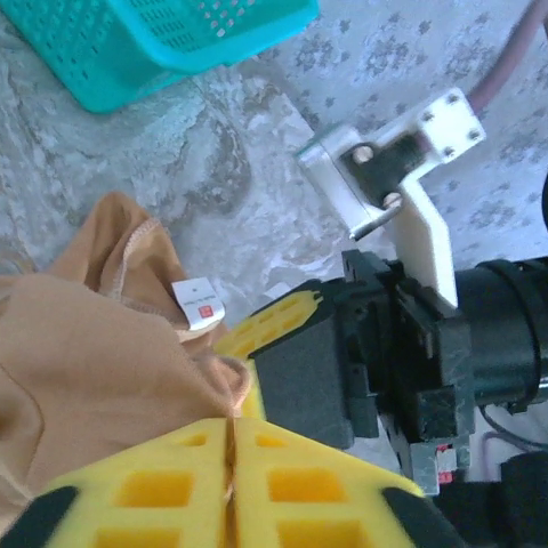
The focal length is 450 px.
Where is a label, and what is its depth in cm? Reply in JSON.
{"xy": [201, 305], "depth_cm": 27.9}
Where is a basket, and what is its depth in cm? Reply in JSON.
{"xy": [112, 50], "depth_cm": 26.4}
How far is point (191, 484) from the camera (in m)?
0.07
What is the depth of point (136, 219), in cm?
27.8
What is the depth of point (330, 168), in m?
0.16
